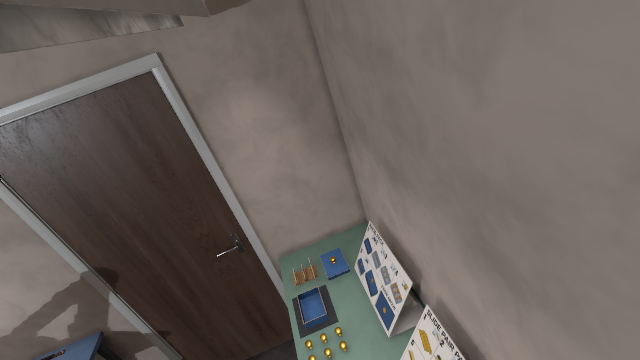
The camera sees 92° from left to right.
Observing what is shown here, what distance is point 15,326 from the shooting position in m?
1.673

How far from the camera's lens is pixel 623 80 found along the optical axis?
11.23 inches

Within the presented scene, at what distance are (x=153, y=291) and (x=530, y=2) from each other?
81.36 inches

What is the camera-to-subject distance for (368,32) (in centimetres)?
79.8

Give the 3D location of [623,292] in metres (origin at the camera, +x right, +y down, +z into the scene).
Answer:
(0.367, 0.136, 0.373)

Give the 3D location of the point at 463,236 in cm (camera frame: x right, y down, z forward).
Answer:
(34.0, 13.4, 73.1)

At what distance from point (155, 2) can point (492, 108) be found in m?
0.480

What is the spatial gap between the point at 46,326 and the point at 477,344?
7.140 ft

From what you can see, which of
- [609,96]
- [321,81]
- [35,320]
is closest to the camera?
[609,96]

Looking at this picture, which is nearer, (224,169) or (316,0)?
(316,0)

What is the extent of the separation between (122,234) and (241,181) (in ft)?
2.182

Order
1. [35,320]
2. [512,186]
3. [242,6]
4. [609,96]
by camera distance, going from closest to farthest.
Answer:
[609,96] < [512,186] < [242,6] < [35,320]

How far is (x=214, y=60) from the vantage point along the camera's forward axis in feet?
4.364

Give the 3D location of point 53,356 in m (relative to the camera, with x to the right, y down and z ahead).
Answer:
(-1.525, 1.010, 1.764)

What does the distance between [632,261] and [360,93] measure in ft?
2.768

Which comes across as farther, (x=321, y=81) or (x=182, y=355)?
(x=182, y=355)

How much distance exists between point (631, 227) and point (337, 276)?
1.394 metres

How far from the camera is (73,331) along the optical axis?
1.780m

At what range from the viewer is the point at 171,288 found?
5.958 feet

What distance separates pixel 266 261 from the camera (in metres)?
1.880

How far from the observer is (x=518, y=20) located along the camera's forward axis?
0.366 meters

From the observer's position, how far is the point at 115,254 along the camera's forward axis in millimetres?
1629

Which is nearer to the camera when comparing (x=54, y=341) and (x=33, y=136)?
(x=33, y=136)
